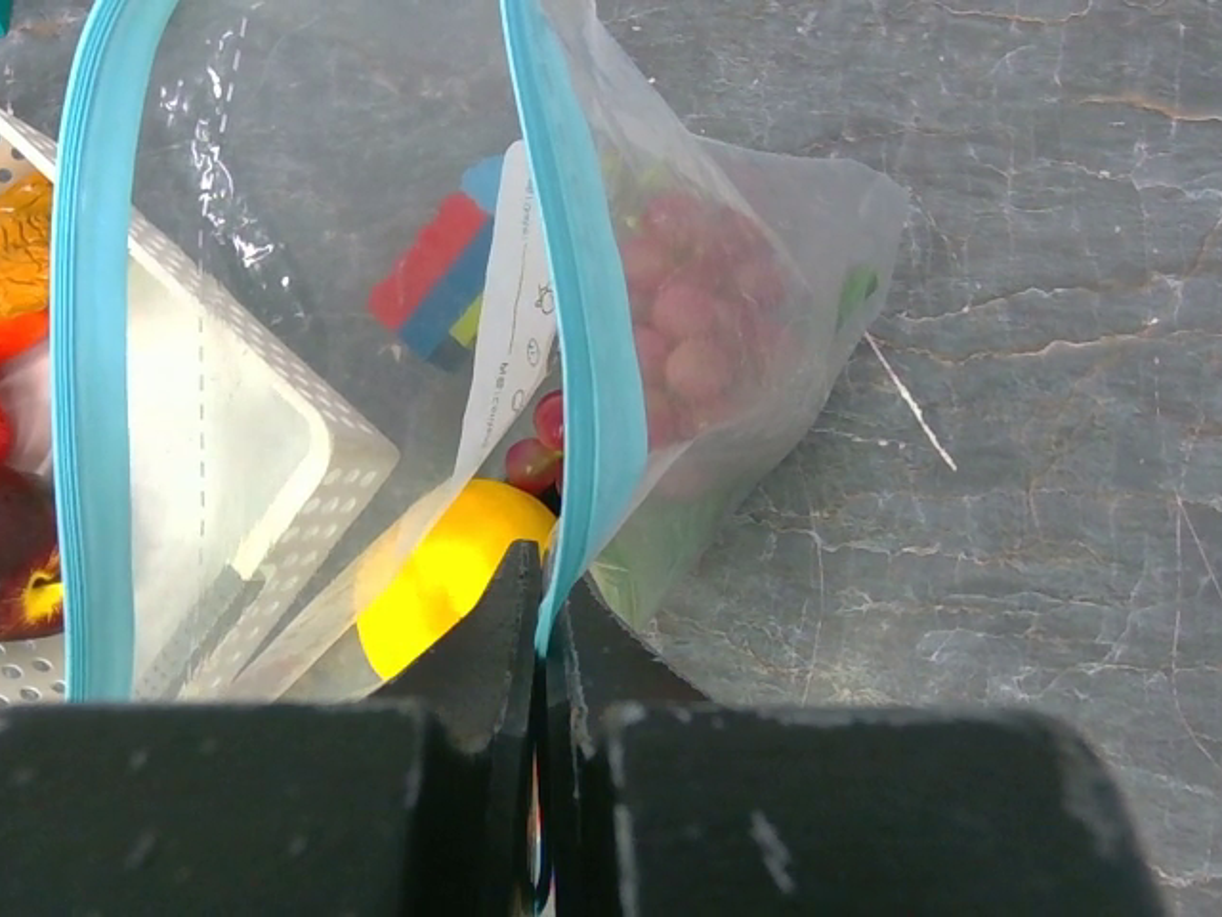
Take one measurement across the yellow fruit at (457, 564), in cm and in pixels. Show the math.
Real size ≈ 7.1 cm
Opposite edges: (366, 655), (527, 495)
Size in the image = √((527 - 366)² + (655 - 495)²) = 227 px
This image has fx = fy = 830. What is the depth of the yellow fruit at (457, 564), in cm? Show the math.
Depth = focal length · real size / size in the image = 830 · 7.1 / 227 = 26.0 cm
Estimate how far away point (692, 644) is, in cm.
33.5
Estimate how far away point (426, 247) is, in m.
0.347
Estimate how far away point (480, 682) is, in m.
0.084
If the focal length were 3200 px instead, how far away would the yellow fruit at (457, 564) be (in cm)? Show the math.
Depth = focal length · real size / size in the image = 3200 · 7.1 / 227 = 100.1 cm
